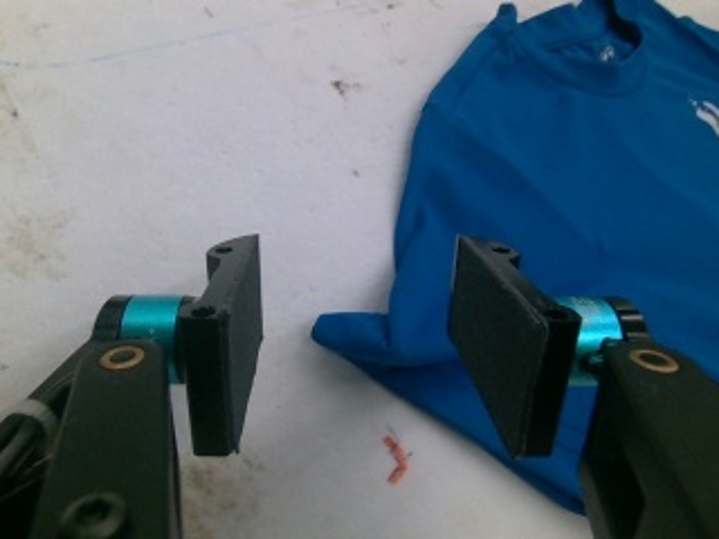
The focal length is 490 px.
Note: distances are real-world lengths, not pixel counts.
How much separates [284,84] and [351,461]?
0.134 meters

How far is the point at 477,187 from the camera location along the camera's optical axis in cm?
18.8

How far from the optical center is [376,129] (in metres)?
0.189

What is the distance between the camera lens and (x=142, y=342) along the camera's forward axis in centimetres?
7.0

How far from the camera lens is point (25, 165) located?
124mm

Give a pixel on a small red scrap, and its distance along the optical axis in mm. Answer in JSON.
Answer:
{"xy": [396, 454], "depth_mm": 128}

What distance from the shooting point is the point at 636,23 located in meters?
0.316

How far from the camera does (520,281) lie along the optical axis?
89mm

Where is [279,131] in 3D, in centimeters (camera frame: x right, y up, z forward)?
(-2.8, 4.8, 16.8)

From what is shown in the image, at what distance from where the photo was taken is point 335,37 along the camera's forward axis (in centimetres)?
20.9

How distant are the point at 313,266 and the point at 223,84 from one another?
76 millimetres

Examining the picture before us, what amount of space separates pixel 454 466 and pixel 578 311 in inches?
2.64

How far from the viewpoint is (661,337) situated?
0.183 metres

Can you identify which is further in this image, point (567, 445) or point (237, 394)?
point (567, 445)

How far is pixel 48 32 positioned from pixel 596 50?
0.278 meters

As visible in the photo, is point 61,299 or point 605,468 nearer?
point 605,468

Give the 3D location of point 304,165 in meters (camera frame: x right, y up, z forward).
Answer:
(-0.019, 0.036, 0.165)

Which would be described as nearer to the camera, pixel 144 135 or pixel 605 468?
pixel 605 468
